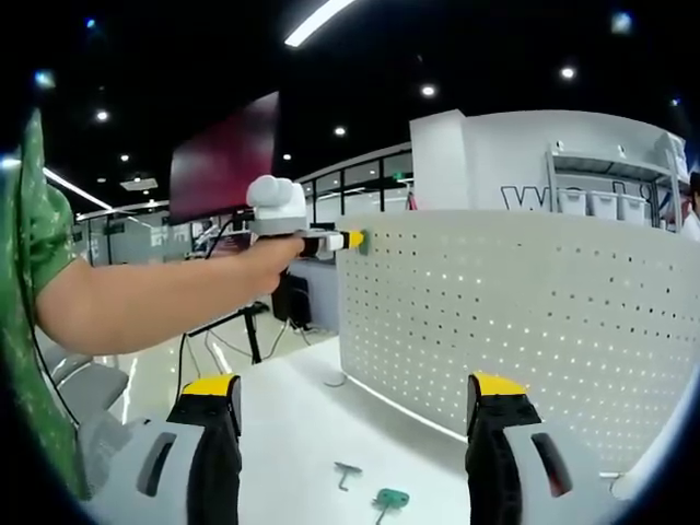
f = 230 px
Question: In terms of distance from the camera, does pixel (522,328) exceed pixel (525,174)?
Answer: no

Question: Give the depth of the white perforated mounting plate at (525,317) relative to the camera.
Answer: 0.22 m

Question: Can the camera see the white table right now?
Answer: yes

Question: green hook visible?
Answer: yes

Question: Let me know the depth of pixel (438,292).
Answer: 0.31 m

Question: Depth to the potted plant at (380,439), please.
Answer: no potted plant in view

